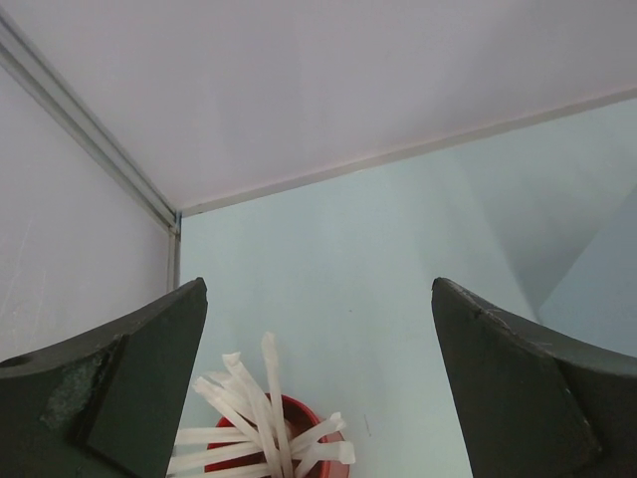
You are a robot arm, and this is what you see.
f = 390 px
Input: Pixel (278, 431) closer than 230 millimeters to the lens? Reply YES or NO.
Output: NO
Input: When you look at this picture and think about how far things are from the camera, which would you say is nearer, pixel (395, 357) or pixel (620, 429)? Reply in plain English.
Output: Of pixel (395, 357) and pixel (620, 429), the one in front from the camera's view is pixel (620, 429).
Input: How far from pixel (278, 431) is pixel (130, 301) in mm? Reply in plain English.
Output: The actual distance between pixel (130, 301) and pixel (278, 431) is close to 312 millimeters.
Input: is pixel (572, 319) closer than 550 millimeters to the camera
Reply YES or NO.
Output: YES
